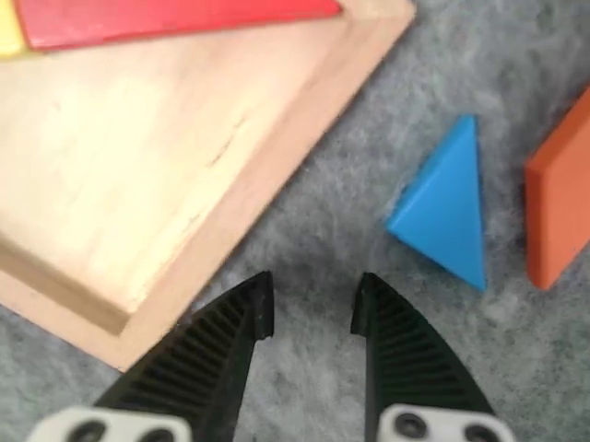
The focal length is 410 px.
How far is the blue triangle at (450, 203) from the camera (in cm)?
10.1
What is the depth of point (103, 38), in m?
0.090
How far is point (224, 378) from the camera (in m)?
0.084
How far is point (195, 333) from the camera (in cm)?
9.5
